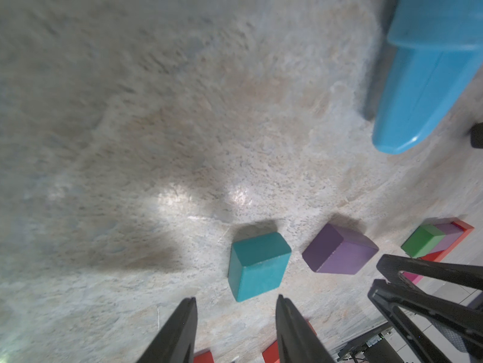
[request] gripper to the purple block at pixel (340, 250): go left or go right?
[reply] Confirmed: right.
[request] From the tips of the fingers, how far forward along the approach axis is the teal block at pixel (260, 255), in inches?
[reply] Roughly 0.6 inches ahead of the tips.
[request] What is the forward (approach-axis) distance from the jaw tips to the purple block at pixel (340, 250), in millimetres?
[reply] 37 millimetres ahead.
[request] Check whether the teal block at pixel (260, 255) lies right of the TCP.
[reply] yep
